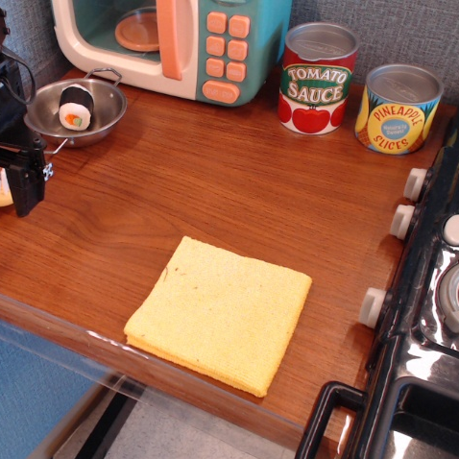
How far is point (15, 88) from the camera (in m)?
0.41
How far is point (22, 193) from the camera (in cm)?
41.6
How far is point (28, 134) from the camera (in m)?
0.41
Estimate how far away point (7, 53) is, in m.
0.40
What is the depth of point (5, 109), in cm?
40.6
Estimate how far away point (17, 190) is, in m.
0.42
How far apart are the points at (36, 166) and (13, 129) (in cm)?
3.1
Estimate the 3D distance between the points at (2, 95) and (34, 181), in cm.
6.3
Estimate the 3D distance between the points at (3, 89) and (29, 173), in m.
0.06
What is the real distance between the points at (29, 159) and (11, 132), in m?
0.02
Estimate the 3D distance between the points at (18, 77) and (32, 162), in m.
0.06
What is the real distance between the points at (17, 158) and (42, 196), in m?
0.05
